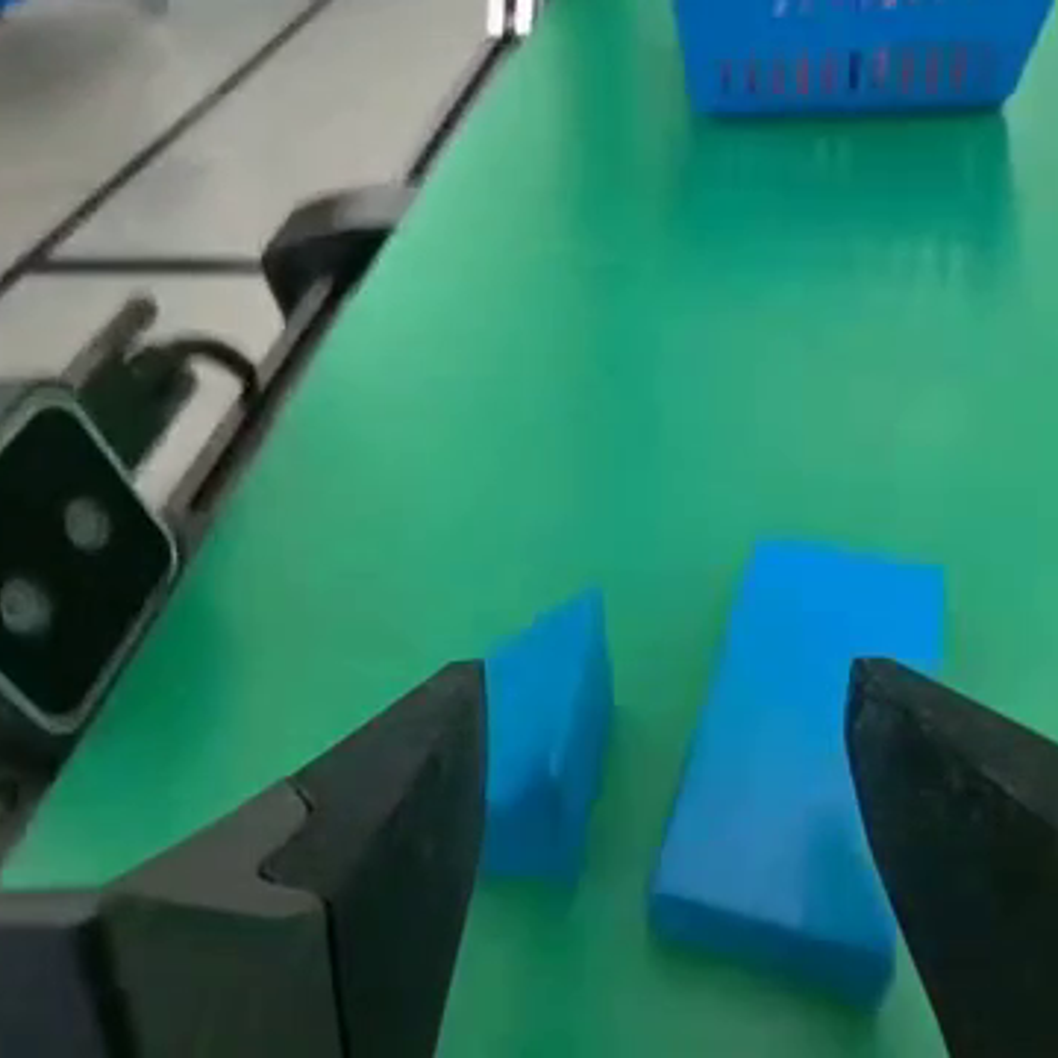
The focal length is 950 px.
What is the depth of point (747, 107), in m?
0.273
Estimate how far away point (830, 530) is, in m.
0.169
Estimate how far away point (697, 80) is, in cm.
26.7
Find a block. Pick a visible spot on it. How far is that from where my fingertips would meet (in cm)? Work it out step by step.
Where the fingertips would meet: at (662, 697), depth ≈ 10.9 cm
Block: at (765, 883), depth ≈ 11.3 cm
Forward = object depth - fingertip depth = 11.3 - 10.9 = 0.4 cm
Right of the fingertips ≈ 1.3 cm
Down from the fingertips ≈ 2.3 cm
Straight-line distance = sqrt(forward^2 + right^2 + down^2) = sqrt(0.4^2 + 1.3^2 + 2.3^2) = 2.7 cm
